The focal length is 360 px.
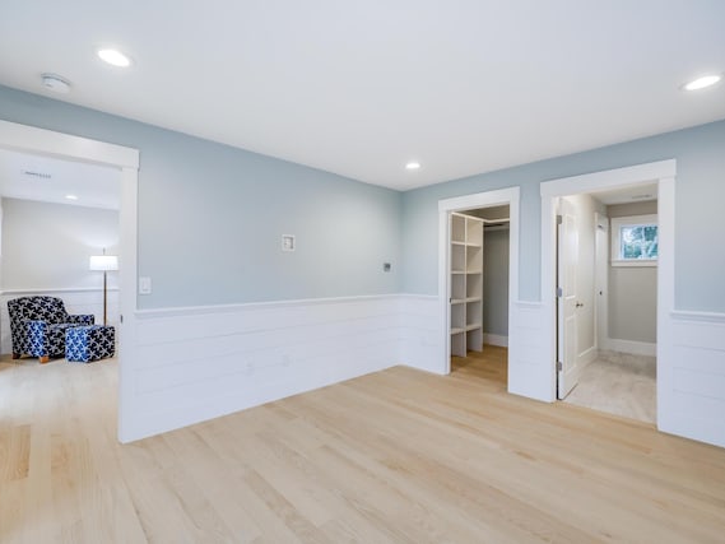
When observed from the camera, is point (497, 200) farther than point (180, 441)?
Yes

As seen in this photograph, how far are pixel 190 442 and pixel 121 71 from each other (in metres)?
2.53

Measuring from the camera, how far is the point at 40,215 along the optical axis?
572cm

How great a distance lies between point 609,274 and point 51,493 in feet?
23.8

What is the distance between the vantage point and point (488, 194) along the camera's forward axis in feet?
13.5

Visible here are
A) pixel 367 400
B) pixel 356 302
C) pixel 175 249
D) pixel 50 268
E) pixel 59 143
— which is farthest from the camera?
pixel 50 268

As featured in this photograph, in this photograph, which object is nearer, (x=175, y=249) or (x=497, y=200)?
(x=175, y=249)

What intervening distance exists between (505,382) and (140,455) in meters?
3.68

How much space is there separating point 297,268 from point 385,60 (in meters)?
2.28

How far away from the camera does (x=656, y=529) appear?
1888 millimetres

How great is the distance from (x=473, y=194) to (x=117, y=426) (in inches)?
164

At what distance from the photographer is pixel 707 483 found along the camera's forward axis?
7.58 ft

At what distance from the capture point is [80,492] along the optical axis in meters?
2.03

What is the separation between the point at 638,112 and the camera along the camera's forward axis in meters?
2.66

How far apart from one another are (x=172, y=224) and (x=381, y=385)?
2.73 m

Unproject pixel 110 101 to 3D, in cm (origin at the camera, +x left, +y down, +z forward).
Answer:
(172, -116, 236)

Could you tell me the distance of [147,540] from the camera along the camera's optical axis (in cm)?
169

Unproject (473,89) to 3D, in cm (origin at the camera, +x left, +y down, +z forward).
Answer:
(-69, -115, 230)

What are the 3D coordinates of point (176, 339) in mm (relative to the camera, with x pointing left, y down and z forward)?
(1534, 557, 2881)

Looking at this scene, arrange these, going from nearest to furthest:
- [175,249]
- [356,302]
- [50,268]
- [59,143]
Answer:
[59,143], [175,249], [356,302], [50,268]

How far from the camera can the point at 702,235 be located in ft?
9.52

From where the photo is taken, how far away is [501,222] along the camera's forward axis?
18.9ft

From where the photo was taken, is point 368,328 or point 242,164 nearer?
point 242,164
